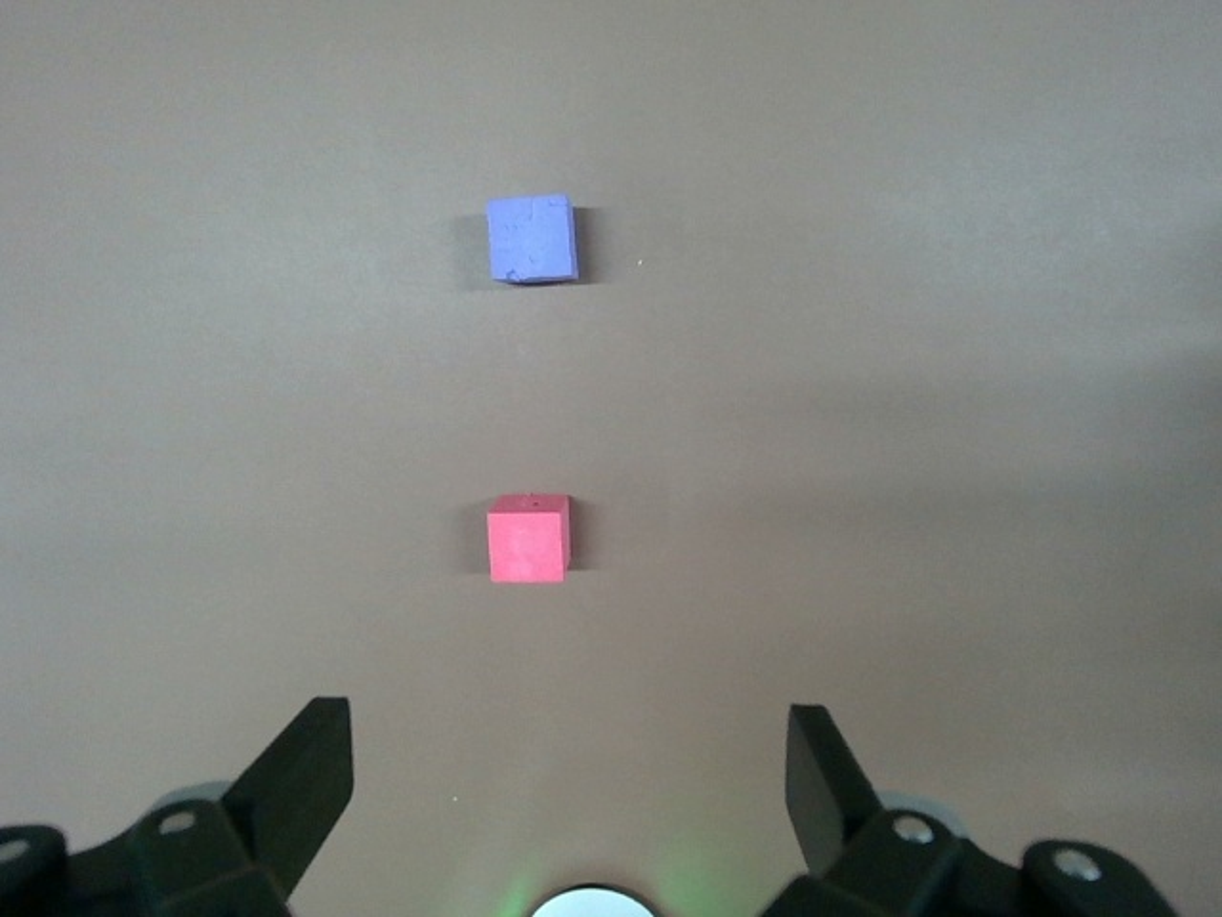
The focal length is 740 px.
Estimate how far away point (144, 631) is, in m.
0.688
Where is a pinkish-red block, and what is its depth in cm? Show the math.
Location: (527, 524)
Endpoints: (489, 537), (568, 537)
Span in pixels = 568 - 489 = 79 px
True span ~ 6.4 cm
Distance from the camera = focal length * true span / span in pixels = 740 * 6.4 / 79 = 59.9 cm
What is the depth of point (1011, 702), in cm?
67.6
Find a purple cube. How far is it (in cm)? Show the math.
Location: (531, 237)
Endpoints: (529, 198), (535, 282)
Span in pixels = sqrt((535 - 529)**2 + (282 - 198)**2) = 84 px
True span ~ 6.1 cm
Distance from the camera = focal length * true span / span in pixels = 740 * 6.1 / 84 = 53.7 cm
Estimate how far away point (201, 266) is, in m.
0.620
